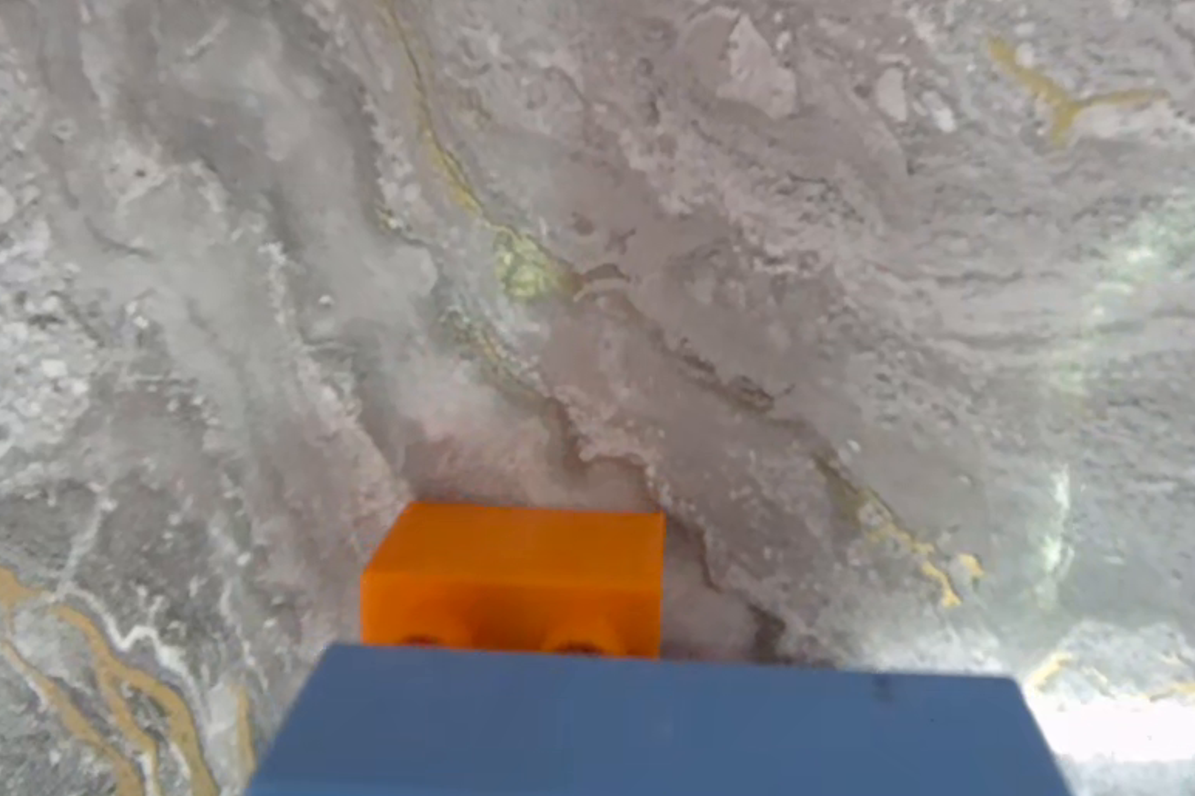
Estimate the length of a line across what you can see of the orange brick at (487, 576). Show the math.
Actual span ~ 3.1 cm
Edges: (364, 570), (664, 586)
Span in pixels = sqrt((664 - 364)**2 + (586 - 570)**2) = 300 px
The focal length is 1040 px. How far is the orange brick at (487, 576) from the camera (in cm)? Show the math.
Distance = focal length * actual span / span in pixels = 1040 * 3.1 / 300 = 10.7 cm
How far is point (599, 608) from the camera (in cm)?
10.9
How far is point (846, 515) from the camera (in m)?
0.13
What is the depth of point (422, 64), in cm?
11.9
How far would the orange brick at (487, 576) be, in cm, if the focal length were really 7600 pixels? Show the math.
Distance = focal length * actual span / span in pixels = 7600 * 3.1 / 300 = 78.5 cm
